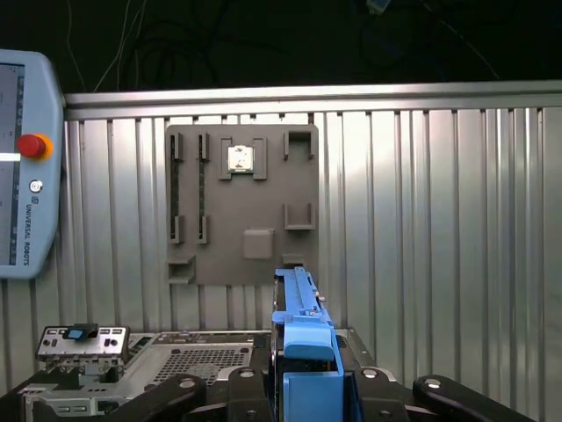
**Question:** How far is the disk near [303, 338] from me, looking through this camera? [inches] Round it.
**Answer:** 5

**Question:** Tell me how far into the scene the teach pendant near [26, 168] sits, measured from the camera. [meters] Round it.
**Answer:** 0.45

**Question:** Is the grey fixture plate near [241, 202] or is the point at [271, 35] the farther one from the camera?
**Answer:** point at [271, 35]

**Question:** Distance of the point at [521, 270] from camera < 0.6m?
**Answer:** Yep

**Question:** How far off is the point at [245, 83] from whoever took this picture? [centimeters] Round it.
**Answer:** 131

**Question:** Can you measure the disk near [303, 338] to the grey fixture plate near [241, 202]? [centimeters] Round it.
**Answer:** 36

